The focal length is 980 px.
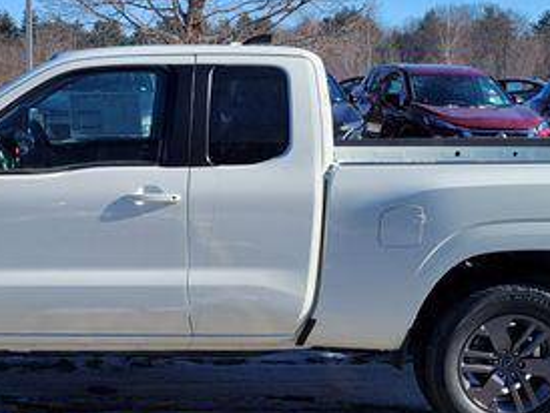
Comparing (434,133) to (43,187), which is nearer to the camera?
(43,187)

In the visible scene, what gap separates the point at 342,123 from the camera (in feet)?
44.8

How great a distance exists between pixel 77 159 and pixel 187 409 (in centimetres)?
150

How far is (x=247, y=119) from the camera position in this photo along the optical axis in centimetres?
462

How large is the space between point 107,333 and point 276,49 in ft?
5.16

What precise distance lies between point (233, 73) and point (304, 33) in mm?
31364

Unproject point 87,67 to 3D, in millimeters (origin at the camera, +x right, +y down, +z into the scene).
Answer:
(-877, -652, 4557)

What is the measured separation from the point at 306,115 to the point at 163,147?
26.8 inches

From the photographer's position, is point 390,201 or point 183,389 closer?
point 390,201

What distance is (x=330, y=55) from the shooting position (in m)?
37.7

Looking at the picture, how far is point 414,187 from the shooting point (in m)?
4.58

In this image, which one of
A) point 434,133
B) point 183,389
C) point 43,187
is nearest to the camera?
point 43,187

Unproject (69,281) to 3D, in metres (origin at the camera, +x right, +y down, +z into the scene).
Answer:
(-0.95, 0.35, 4.45)

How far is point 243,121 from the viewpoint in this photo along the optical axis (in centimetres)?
462

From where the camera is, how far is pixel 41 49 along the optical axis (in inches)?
1553

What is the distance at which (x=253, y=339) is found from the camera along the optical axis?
4.66m

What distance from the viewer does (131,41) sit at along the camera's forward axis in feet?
107

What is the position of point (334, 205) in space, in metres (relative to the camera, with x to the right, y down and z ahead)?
(0.26, 0.00, 4.58)

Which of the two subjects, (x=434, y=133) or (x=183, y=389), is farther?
(x=434, y=133)

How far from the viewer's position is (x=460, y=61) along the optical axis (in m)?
82.1

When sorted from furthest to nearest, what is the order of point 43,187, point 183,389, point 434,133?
1. point 434,133
2. point 183,389
3. point 43,187

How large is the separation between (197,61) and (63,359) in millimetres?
2260

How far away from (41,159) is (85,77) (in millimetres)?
437
